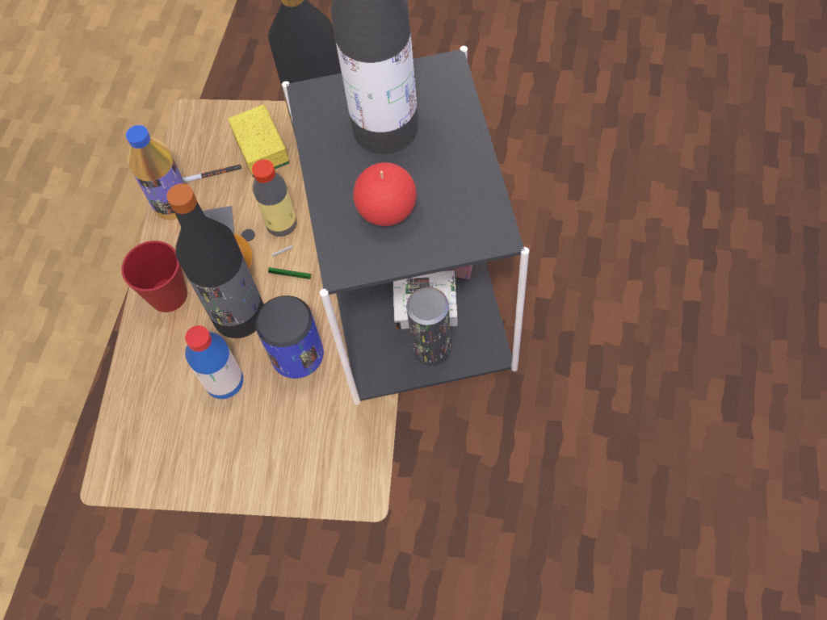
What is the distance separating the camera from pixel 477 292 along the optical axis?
4.353 ft

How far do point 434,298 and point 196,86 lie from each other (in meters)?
1.552

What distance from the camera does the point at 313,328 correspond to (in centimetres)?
122.2

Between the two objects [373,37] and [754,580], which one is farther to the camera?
[754,580]

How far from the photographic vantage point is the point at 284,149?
1424 millimetres

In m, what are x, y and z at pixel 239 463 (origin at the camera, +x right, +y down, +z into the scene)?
(-0.228, 0.202, 1.240)

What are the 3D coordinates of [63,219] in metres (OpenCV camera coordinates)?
(-0.859, -0.223, 2.321)

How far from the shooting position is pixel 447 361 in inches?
50.45

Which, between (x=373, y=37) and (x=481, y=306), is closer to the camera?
(x=373, y=37)

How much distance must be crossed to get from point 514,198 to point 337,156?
1.330 ft

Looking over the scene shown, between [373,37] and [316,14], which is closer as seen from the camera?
[373,37]

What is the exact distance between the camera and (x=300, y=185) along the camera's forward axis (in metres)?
1.437

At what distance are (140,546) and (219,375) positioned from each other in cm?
23.6

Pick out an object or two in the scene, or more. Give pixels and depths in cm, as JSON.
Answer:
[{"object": "bottle", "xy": [273, 199], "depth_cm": 131.3}]

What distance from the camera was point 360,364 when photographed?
4.222 feet

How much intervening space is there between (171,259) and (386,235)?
434 mm

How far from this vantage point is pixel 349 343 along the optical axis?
130.2 centimetres

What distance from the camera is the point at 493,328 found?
130.0 cm
